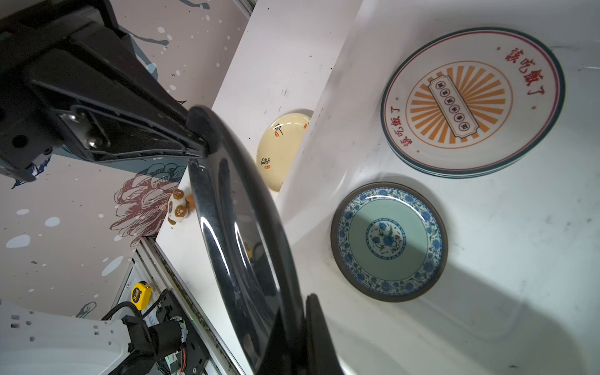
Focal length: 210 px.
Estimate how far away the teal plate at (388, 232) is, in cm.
28.1
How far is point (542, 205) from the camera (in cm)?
23.4
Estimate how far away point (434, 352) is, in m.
0.257
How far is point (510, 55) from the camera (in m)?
0.251
